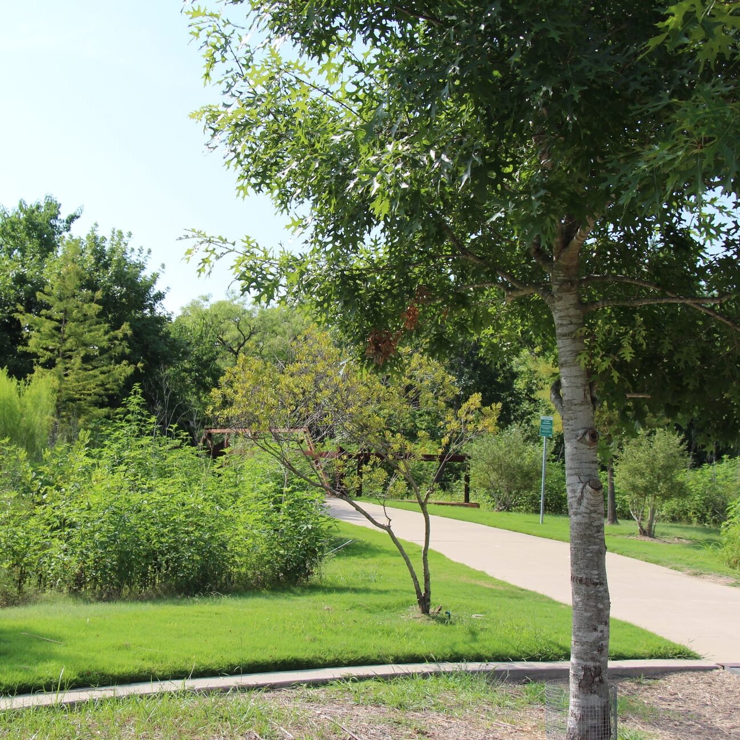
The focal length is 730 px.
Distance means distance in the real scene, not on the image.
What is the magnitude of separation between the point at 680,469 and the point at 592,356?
1392 cm

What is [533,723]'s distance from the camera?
466 cm

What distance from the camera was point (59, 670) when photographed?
4.80 m

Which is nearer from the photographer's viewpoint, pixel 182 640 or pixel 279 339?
pixel 182 640

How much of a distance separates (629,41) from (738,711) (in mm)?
4606

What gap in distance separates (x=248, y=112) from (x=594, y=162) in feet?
7.82

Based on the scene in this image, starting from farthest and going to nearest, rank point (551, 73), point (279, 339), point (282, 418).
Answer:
point (279, 339) → point (282, 418) → point (551, 73)

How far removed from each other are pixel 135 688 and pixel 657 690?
3.89m

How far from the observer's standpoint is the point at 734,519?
1292cm

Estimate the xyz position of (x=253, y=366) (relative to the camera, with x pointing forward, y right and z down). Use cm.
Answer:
(762, -122, -4)

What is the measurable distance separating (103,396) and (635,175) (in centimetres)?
2229

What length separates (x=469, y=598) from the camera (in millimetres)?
8594

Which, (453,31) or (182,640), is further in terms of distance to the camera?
(182,640)

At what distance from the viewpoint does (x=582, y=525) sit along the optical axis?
4.19 m

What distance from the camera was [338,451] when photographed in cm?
911

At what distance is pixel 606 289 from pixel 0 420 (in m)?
13.5

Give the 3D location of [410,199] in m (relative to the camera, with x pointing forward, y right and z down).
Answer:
(3.84, 0.22, -0.90)

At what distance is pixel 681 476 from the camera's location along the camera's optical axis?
1730 cm

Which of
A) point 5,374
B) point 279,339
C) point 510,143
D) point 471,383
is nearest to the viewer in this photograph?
point 510,143

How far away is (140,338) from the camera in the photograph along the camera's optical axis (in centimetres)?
2908

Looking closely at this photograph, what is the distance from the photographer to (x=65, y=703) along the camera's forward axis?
4324 millimetres

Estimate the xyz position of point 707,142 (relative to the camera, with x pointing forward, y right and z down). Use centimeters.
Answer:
(299, 139, -94)

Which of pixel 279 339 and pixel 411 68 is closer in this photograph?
pixel 411 68
